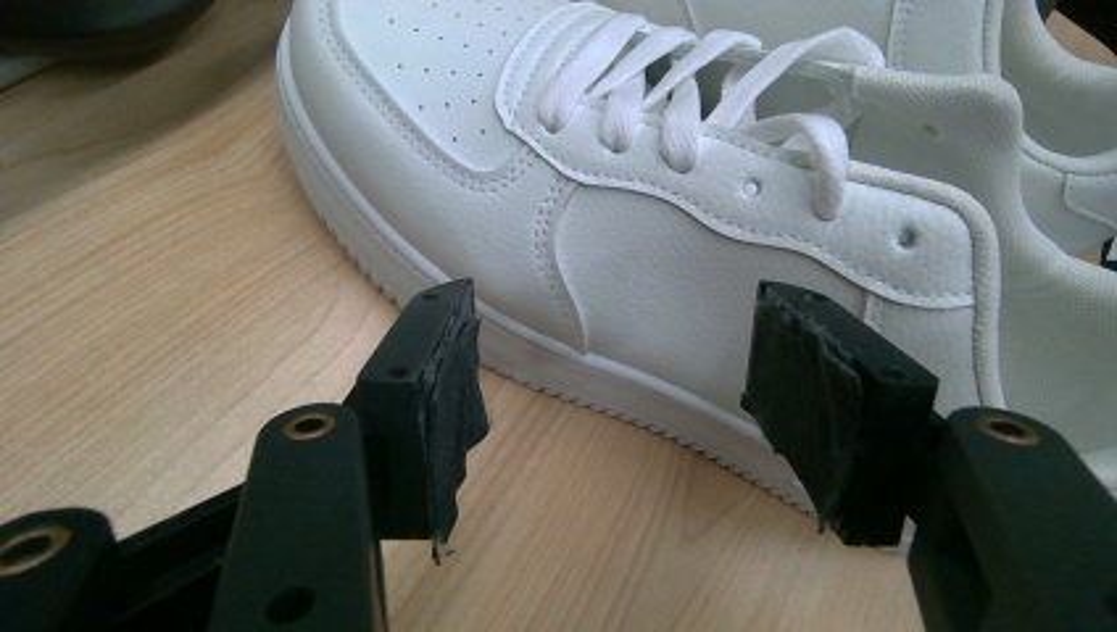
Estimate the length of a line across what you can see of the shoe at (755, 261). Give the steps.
Actual span ≈ 17.1 cm
Edge pixels: (323, 215), (999, 288)
Span in the image = √((999 - 323)² + (288 - 215)²) = 680 px
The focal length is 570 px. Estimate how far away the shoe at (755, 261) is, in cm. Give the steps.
Depth = focal length · actual span / span in the image = 570 · 17.1 / 680 = 14.3 cm
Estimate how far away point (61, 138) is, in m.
0.170
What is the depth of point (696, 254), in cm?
13.4
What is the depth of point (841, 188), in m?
0.116
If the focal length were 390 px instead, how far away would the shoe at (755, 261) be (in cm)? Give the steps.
Depth = focal length · actual span / span in the image = 390 · 17.1 / 680 = 9.8 cm
